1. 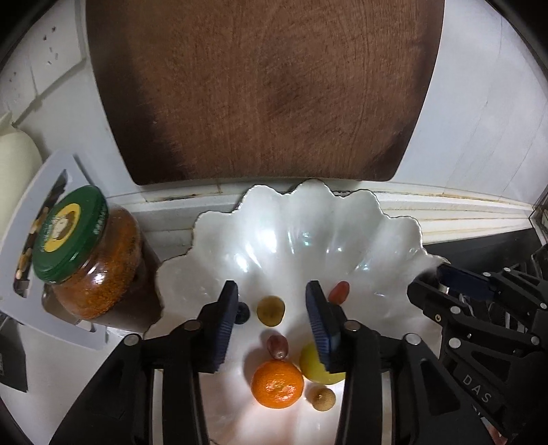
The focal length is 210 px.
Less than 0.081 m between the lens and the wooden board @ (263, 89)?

no

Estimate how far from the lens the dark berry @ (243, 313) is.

0.190 m

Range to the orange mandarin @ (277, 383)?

0.131 m

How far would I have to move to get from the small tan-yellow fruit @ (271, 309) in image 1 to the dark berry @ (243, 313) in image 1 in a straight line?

0.029 m

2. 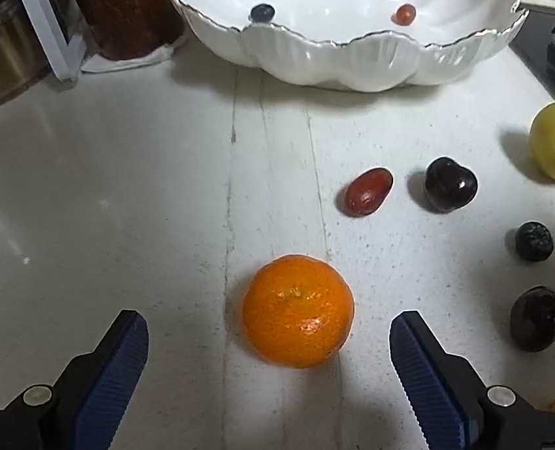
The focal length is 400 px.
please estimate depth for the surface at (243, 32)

0.205 m

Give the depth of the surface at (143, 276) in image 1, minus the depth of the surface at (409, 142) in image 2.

-0.096 m

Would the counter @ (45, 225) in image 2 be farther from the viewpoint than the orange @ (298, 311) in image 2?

yes

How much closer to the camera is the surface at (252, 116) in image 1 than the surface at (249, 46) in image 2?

0.075 m

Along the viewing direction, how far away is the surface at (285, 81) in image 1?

0.117 m

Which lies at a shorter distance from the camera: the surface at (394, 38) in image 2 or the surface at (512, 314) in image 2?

the surface at (512, 314) in image 2

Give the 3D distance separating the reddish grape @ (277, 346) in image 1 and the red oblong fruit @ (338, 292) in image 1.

0.082 m

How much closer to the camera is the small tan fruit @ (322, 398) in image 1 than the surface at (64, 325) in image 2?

0.044 m

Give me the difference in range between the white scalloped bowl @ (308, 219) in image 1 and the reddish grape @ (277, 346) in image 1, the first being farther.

0.072 m

